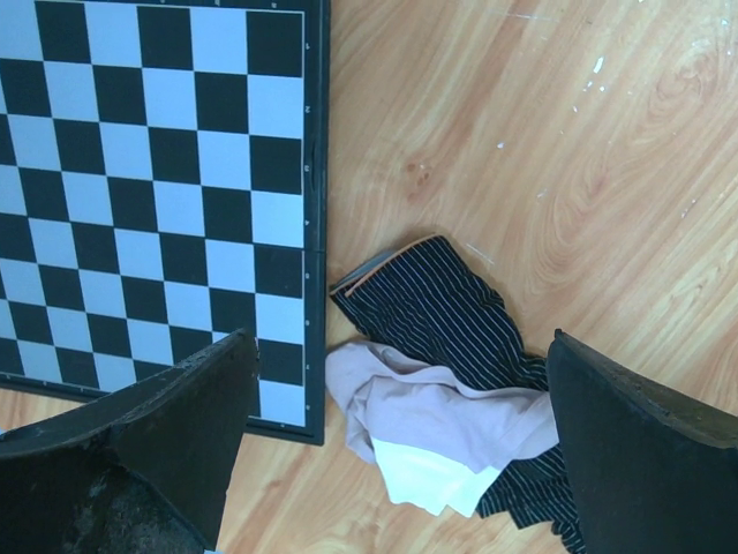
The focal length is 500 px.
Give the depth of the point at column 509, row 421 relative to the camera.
32 cm
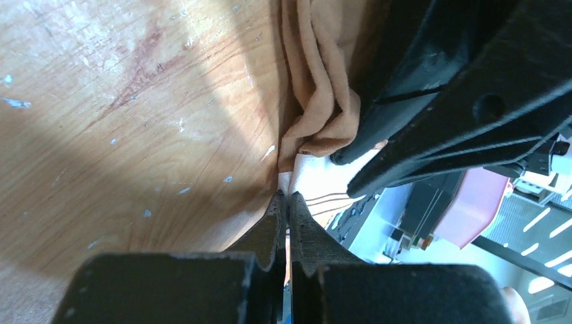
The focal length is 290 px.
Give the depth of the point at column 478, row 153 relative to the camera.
13 cm
